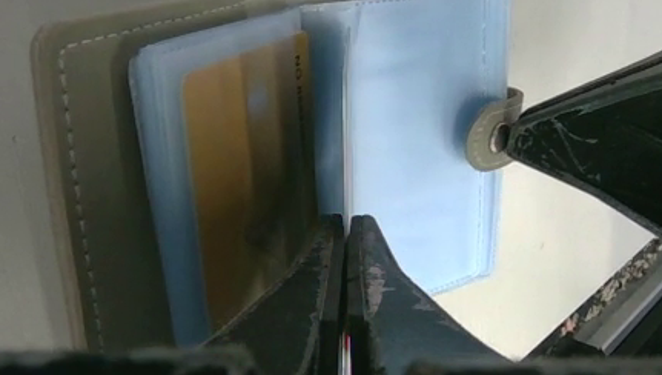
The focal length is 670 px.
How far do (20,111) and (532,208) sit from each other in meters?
0.21

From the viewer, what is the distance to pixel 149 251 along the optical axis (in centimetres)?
14.8

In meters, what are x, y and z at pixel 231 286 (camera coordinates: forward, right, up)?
(0.151, -0.022, -0.022)

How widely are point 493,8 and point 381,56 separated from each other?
0.04m

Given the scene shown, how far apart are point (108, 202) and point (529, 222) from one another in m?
0.19

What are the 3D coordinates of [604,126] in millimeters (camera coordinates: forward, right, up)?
(175, 74, 16)

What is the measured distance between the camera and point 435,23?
181mm

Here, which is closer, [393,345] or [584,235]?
[393,345]

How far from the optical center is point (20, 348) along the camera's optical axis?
0.14 m

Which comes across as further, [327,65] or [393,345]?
[327,65]

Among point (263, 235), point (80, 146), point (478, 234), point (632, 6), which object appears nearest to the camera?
point (80, 146)

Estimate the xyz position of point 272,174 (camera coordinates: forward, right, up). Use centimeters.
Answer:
(15.5, -1.3, 0.3)

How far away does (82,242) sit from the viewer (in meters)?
0.14

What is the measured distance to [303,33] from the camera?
0.16 meters

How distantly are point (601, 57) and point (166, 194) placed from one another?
0.23m

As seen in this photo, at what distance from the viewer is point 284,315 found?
0.297ft

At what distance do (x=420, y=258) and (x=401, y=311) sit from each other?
11.1cm

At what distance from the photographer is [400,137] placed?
0.597 feet

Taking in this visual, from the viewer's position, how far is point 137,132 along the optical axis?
0.455ft

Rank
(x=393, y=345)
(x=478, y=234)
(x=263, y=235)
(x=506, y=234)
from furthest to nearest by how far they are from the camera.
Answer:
(x=506, y=234), (x=478, y=234), (x=263, y=235), (x=393, y=345)

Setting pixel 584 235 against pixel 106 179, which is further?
pixel 584 235

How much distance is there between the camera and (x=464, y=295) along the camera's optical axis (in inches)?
10.01
